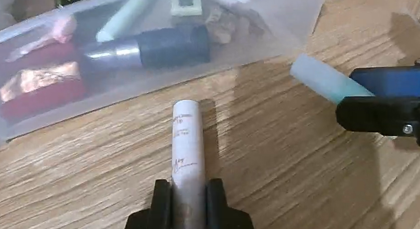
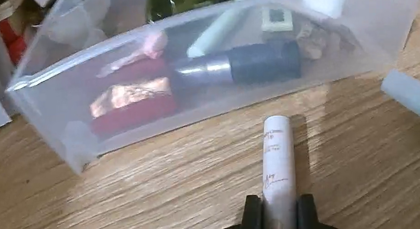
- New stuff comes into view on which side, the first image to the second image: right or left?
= left
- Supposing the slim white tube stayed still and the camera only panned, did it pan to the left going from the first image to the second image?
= yes
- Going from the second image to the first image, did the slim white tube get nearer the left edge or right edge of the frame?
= left edge
